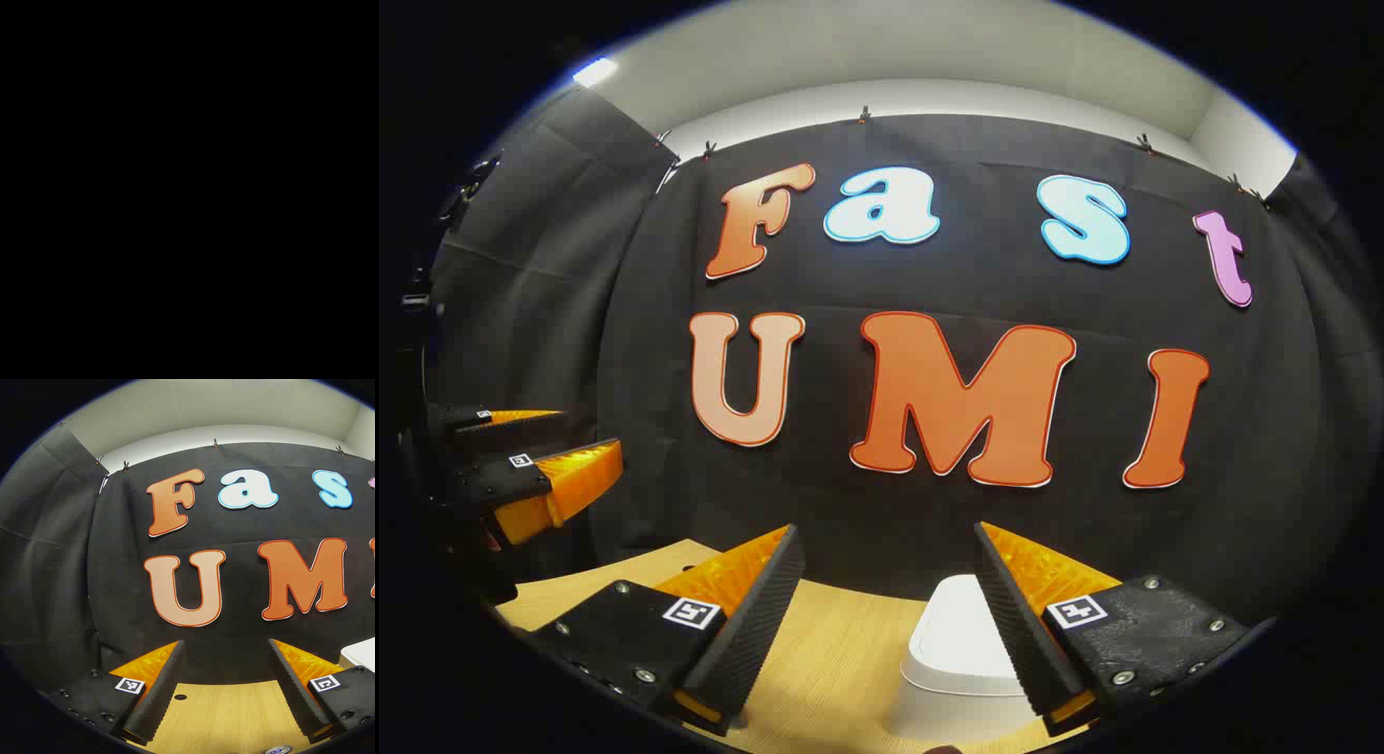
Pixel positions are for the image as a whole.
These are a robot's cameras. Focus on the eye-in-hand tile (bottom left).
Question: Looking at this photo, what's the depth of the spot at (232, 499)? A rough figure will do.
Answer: About 58 cm.

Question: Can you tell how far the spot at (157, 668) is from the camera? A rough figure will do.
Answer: About 10 cm.

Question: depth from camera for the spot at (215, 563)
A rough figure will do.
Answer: About 55 cm.

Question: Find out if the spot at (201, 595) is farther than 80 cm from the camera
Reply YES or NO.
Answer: NO.

